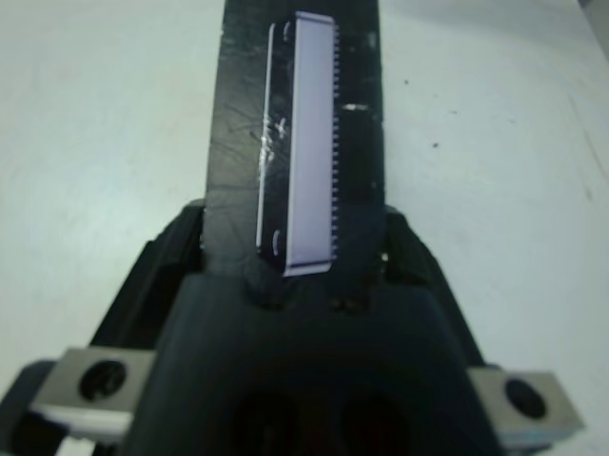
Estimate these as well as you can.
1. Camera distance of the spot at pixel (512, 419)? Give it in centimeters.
4.4 cm
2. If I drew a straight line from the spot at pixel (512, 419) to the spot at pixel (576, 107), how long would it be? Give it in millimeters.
216 mm
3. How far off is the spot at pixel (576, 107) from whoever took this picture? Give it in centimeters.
16.8 cm
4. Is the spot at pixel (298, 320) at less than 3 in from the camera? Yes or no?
yes
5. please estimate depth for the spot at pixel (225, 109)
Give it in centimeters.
9.4 cm
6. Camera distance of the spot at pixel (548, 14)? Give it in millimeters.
202 mm
